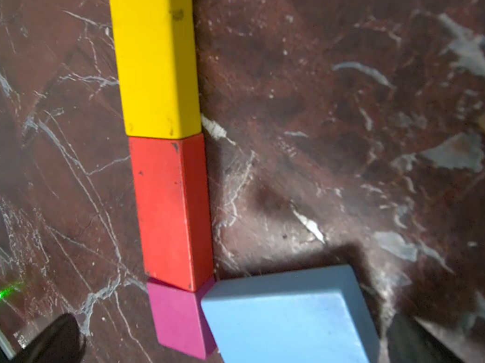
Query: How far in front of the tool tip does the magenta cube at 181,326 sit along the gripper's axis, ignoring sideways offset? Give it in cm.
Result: 2.8
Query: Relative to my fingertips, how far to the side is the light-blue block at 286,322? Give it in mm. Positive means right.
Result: 19
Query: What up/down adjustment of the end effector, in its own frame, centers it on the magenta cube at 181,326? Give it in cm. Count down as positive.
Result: 3.9
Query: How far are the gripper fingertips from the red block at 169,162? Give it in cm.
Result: 5.8
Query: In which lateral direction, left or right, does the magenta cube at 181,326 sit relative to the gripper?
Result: left
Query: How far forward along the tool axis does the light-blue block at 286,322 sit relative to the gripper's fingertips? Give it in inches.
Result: 0.4
